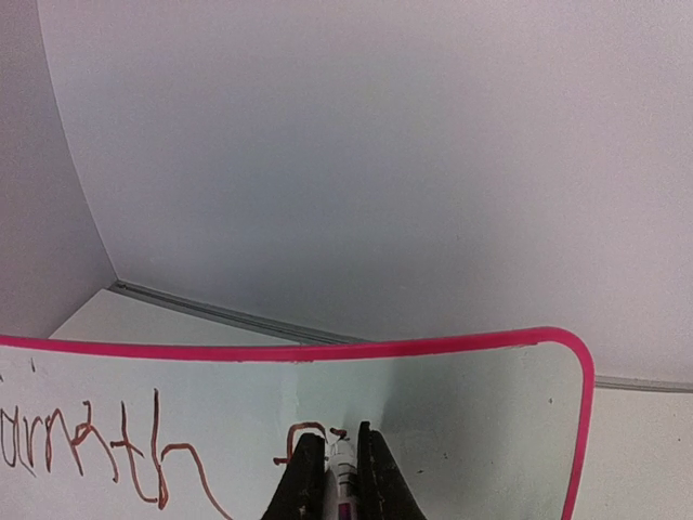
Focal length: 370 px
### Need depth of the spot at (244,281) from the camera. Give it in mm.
575 mm

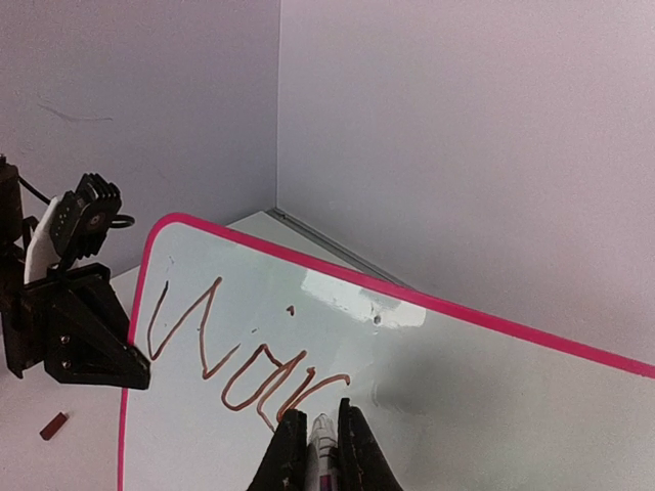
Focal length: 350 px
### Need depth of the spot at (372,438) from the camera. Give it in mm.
76 mm

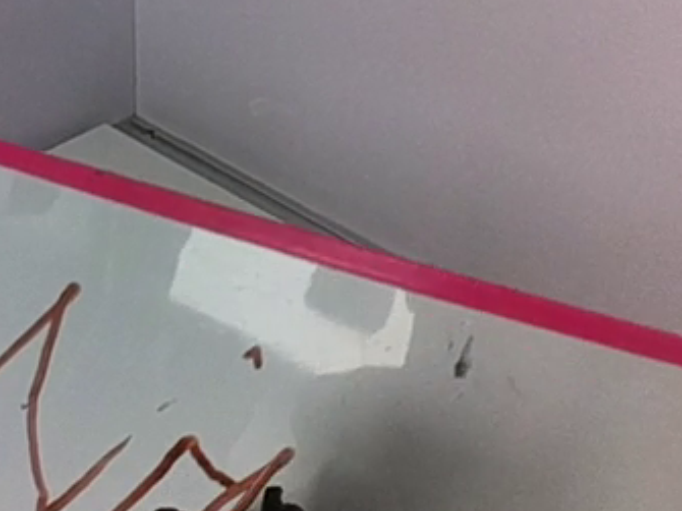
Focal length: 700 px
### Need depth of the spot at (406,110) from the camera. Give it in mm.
524 mm

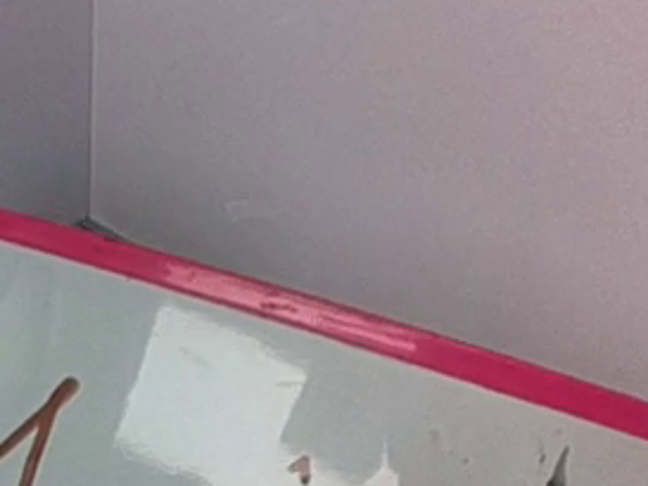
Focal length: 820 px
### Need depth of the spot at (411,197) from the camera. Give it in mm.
527 mm

